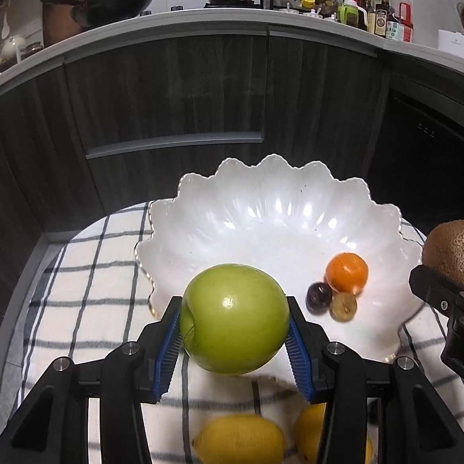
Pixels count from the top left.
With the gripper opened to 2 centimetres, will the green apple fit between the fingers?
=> No.
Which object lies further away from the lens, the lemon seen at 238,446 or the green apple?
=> The lemon.
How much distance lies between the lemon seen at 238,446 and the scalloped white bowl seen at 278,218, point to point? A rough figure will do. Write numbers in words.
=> Twenty-seven centimetres.
